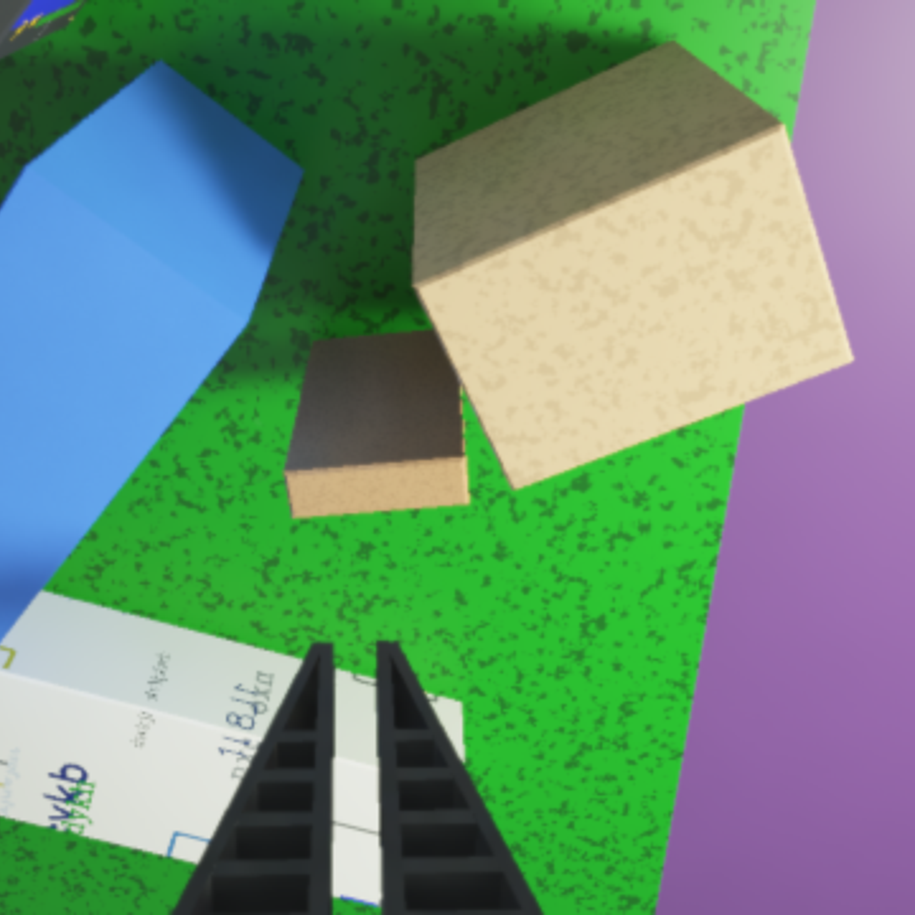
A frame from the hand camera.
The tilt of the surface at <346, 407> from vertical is 0 deg.
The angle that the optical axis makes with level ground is 61 deg.
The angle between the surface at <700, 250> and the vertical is 90 deg.
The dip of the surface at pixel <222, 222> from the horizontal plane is 90 deg.
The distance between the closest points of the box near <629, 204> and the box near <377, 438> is 0.9 centimeters.
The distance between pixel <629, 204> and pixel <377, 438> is 8.1 centimeters.
